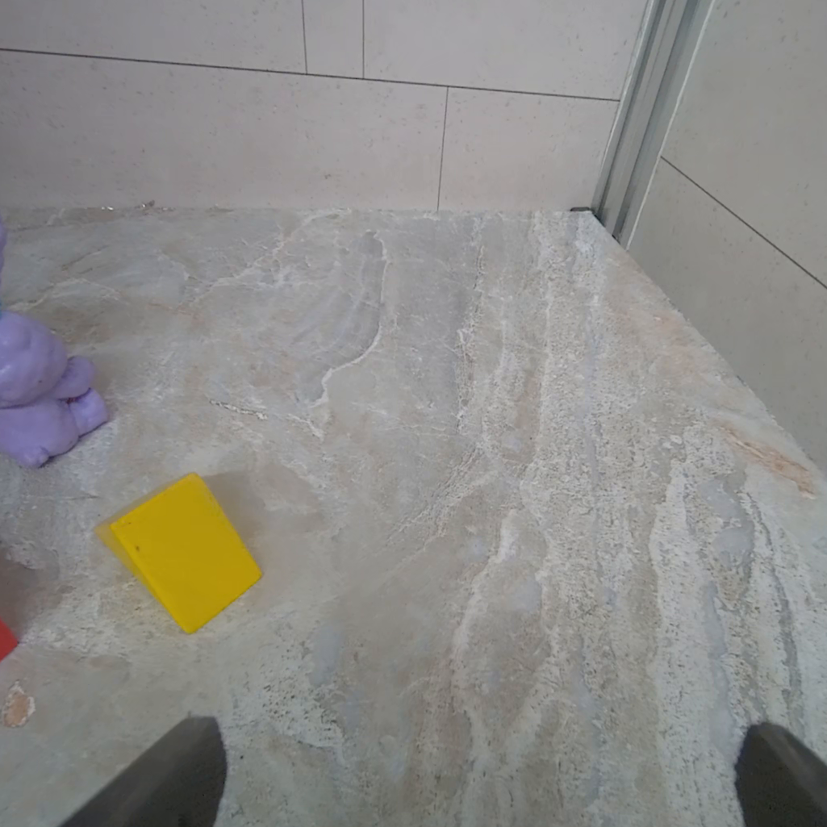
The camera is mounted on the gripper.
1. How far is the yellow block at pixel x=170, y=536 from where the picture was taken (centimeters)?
I'd estimate 17.4 centimeters.
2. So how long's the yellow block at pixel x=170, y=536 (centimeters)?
Probably 4.2 centimeters.
